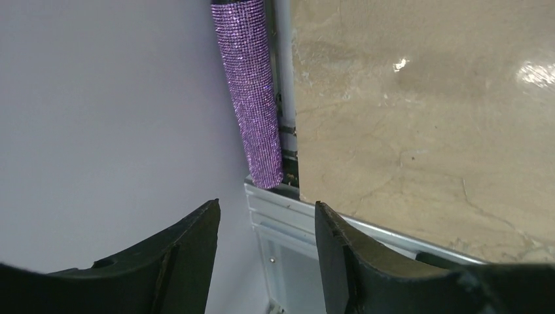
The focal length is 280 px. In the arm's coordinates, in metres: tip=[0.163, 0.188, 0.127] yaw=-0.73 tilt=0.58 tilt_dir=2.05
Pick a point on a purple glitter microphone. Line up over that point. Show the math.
Purple glitter microphone: at (239, 17)
Where the gripper would land: (346, 116)
Offset right in the picture ~ -0.080 m
Offset up in the picture ~ 0.068 m
Picture right, in the arm's axes = (cos(yaw), sin(yaw)) = (cos(-0.73), sin(-0.73)) = (0.745, -0.667)
Picture up, in the arm's axes = (-sin(yaw), cos(yaw)) = (0.667, 0.745)
Move = offset right * picture right + offset up * picture up = -0.080 * (0.745, -0.667) + 0.068 * (0.667, 0.745) = (-0.014, 0.104) m
Goal = tip + move = (0.163, 0.188) + (-0.014, 0.104) = (0.149, 0.292) m
Distance to move = sqrt((-0.014)**2 + 0.104**2) = 0.105 m
Lined up to begin with (within 0.02 m)? 0.105 >= 0.02, so no
